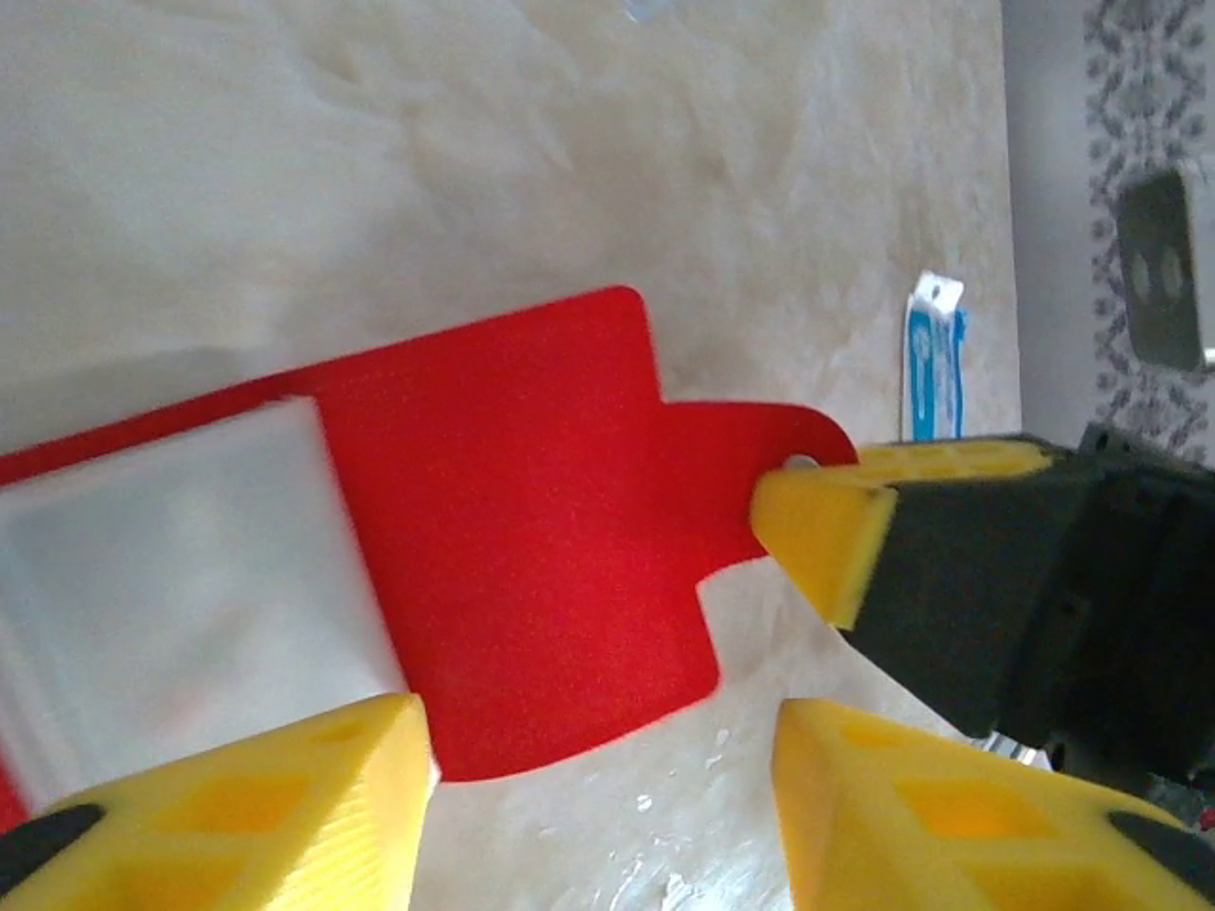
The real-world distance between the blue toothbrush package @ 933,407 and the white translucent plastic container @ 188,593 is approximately 39.5 centimetres.
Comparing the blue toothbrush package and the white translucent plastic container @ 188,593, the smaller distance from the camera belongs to the white translucent plastic container.
